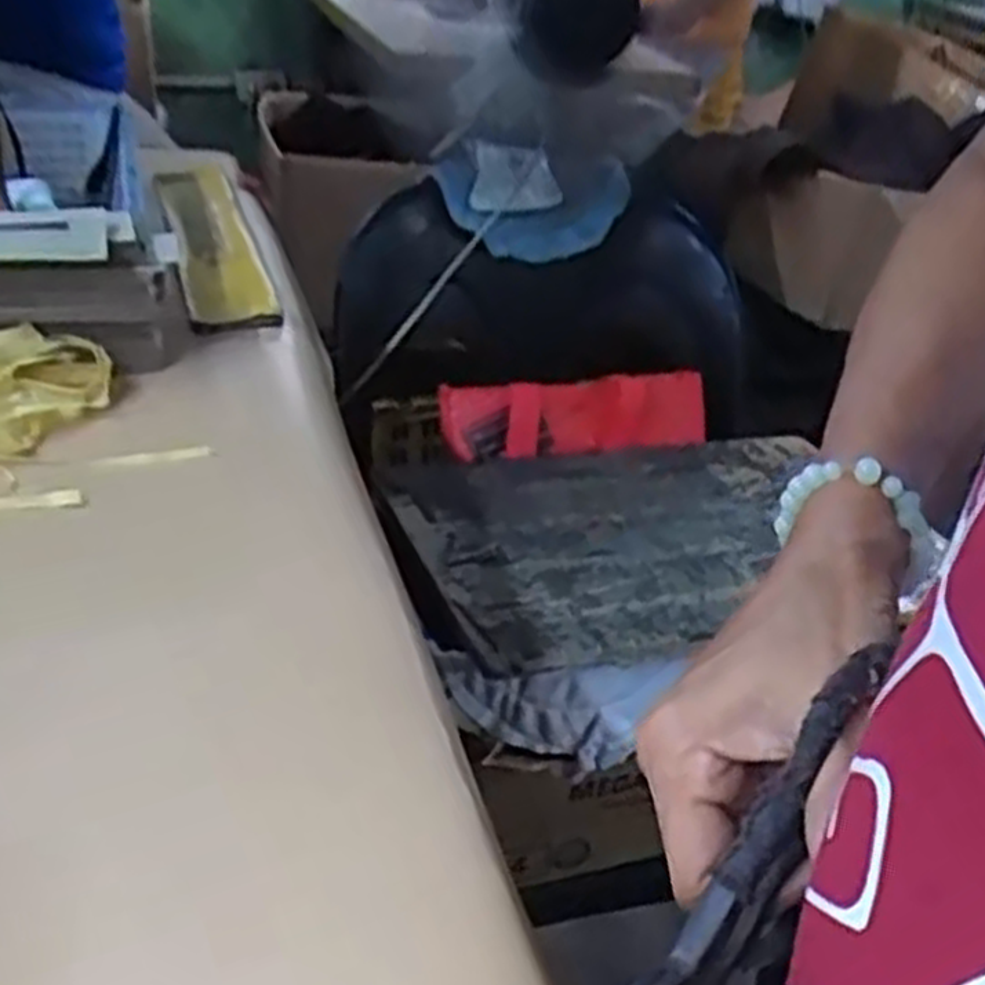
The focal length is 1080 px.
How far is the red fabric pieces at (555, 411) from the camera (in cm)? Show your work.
Opposite edges: (440, 425), (705, 408)
True span ~ 21.5 cm
Apparent span = sqrt((705 - 440)**2 + (425 - 408)**2) = 266 px
Distance = focal length * true span / apparent span = 1080 * 21.5 / 266 = 87.3 cm
